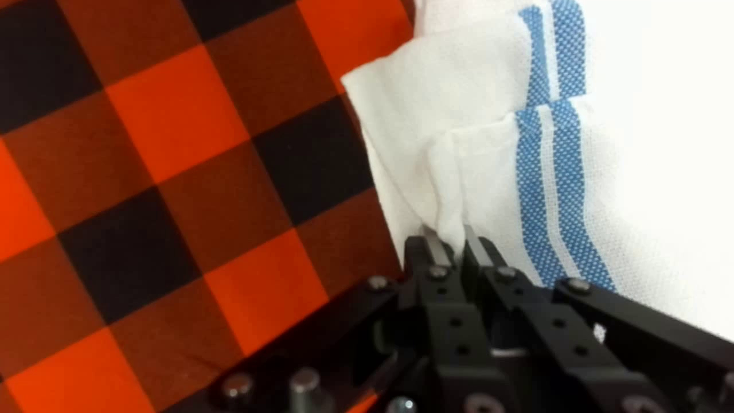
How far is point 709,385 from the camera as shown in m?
0.09

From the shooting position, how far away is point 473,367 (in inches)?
3.29

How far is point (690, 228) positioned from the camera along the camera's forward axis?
6.27 inches

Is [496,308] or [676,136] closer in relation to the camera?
[496,308]

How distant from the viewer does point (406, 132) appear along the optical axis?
5.77 inches

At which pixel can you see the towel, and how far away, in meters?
[481, 74], 0.142 meters

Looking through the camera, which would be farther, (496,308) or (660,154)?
(660,154)

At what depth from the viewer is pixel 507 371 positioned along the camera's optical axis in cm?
9.1

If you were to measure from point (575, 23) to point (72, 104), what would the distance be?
184 millimetres

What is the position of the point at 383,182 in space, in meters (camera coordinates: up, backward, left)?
(0.010, -0.164, -0.006)

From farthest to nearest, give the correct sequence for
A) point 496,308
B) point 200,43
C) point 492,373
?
1. point 200,43
2. point 496,308
3. point 492,373

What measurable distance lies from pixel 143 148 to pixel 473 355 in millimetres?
142

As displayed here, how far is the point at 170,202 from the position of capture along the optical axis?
0.539 feet

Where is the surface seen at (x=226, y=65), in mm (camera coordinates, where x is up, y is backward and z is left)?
(56, -165, 55)

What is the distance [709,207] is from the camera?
0.524 ft

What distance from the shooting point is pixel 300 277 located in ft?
0.57

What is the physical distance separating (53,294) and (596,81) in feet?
0.71

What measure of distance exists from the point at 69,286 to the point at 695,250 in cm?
23.8
